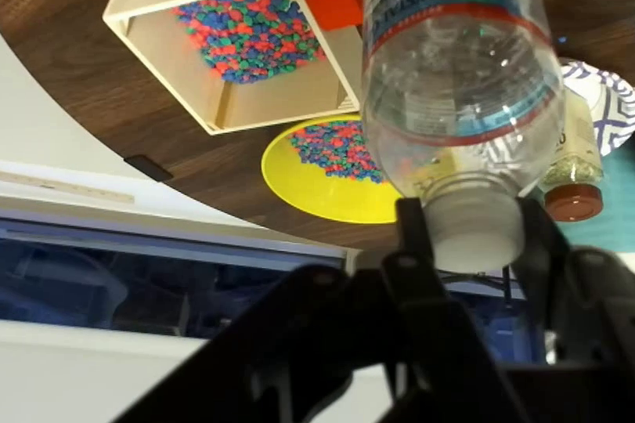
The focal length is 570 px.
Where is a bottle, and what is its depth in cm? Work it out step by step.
Pixel: (462, 80)
Edges: (364, 74), (559, 74)
Apparent size = 559 - 364 = 195 px
Physical size ≈ 5.8 cm
Distance from the camera = focal length × physical size / apparent size = 570 × 5.8 / 195 = 17.0 cm
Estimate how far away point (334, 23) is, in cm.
36.2
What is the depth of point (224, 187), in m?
0.66
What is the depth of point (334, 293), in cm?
11.4
